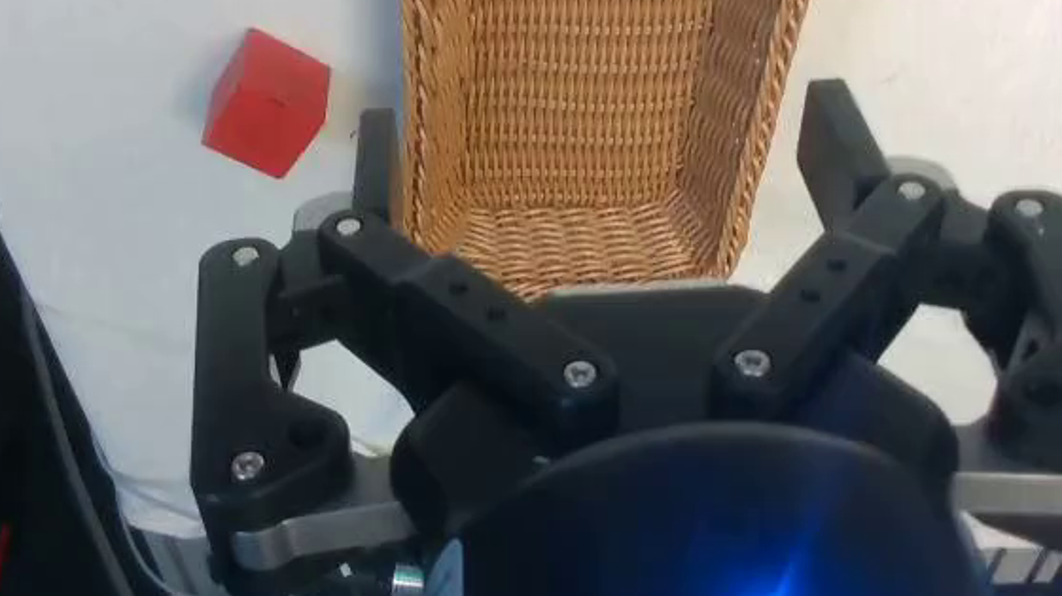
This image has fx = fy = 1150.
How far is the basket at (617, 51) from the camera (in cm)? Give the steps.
Physical span ≈ 18.6 cm
Opposite edges: (406, 51), (792, 51)
Span in pixels = 792 − 406 = 386 px
Distance = focal length × physical span / span in pixels = 1150 × 18.6 / 386 = 55.4 cm
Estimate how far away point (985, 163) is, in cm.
69.4
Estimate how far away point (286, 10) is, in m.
0.613
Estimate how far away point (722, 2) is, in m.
0.592
